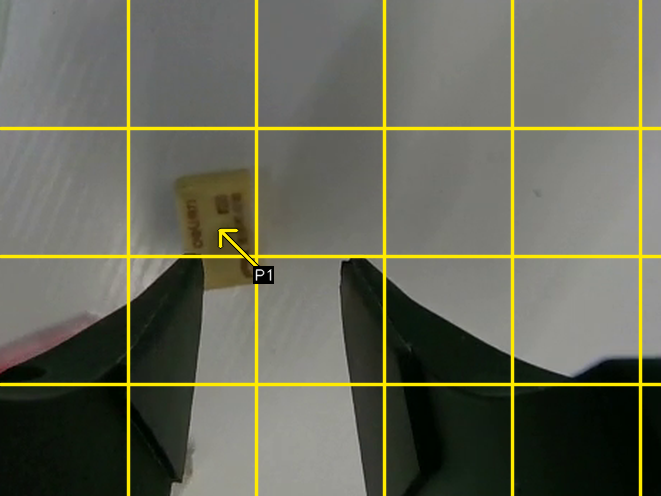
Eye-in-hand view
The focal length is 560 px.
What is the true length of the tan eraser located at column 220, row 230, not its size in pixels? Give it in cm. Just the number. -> 3.4
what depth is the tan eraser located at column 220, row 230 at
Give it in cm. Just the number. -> 16.2
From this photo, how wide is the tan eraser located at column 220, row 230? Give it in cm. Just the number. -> 2.2
